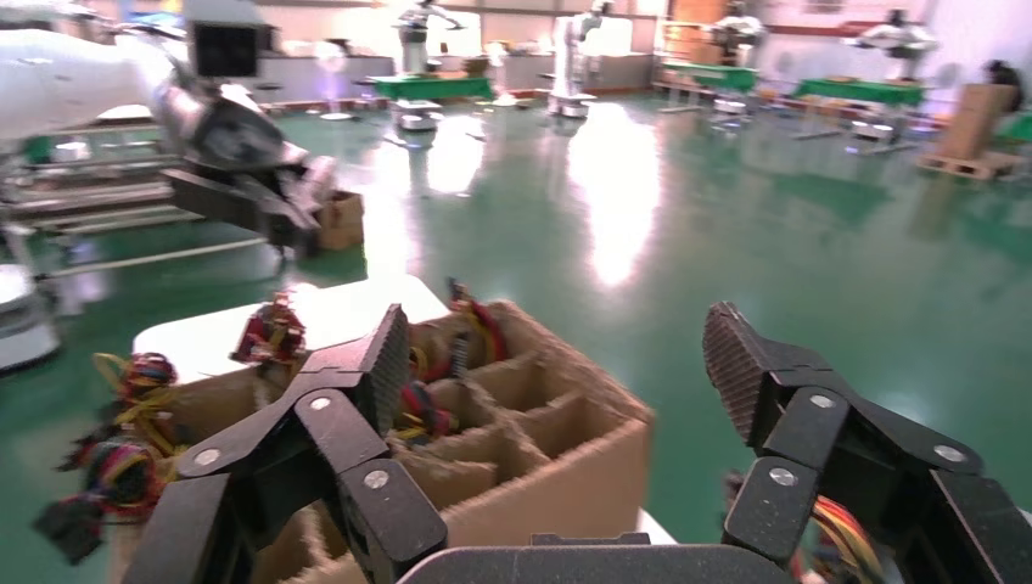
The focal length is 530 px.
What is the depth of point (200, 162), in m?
0.361
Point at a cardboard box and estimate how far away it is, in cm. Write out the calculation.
Pixel: (342, 234)
Edge pixels: (341, 191), (341, 248)
Size in the image = 248 − 191 = 57 px
Physical size ≈ 35.8 cm
Distance = focal length × physical size / size in the image = 530 × 35.8 / 57 = 332.9 cm
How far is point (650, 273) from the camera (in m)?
3.222
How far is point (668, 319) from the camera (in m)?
2.775
